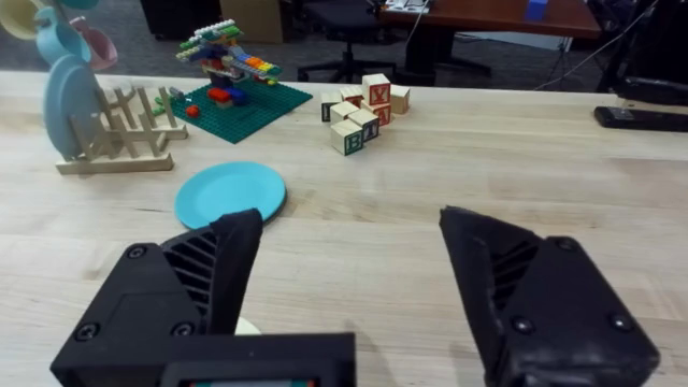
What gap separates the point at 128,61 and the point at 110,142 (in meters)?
2.674

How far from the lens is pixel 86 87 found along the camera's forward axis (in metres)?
0.439

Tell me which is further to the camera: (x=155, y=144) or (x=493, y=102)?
(x=493, y=102)

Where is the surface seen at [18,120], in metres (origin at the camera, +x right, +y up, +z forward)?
(-0.464, 0.095, 0.552)

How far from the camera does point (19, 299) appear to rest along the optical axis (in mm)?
330

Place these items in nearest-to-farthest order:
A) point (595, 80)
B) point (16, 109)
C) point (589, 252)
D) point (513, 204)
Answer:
1. point (589, 252)
2. point (513, 204)
3. point (16, 109)
4. point (595, 80)

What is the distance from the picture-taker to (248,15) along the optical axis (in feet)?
9.703

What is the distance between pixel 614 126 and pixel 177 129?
1.911ft

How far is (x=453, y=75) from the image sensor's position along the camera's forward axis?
2.520 m

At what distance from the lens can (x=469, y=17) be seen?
1.212 metres

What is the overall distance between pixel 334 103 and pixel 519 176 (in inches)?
9.89

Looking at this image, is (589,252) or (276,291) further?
(589,252)

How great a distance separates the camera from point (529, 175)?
0.457m

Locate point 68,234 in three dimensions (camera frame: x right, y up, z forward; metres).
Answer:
(-0.276, -0.046, 0.386)

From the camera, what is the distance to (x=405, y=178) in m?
0.454

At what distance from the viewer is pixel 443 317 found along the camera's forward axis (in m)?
0.318

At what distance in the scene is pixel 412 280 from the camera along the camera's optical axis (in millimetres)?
346

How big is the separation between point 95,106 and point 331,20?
64.62 inches

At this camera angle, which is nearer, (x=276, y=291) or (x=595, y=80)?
(x=276, y=291)

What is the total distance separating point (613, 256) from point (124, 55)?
3182 millimetres

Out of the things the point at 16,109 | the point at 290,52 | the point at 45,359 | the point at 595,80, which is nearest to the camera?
the point at 45,359

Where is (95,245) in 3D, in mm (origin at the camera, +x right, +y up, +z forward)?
(-242, -55, 375)

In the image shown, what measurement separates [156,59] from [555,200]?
291.3 cm
